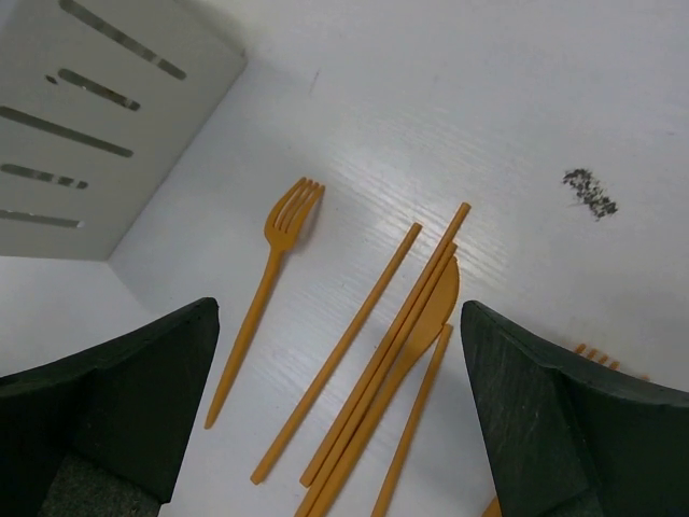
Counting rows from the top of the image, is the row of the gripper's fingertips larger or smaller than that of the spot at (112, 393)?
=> Smaller.
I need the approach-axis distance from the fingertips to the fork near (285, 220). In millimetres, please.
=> 100 mm.
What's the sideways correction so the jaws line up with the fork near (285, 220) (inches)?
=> 1.4 in left.
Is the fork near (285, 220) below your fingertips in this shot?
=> No.
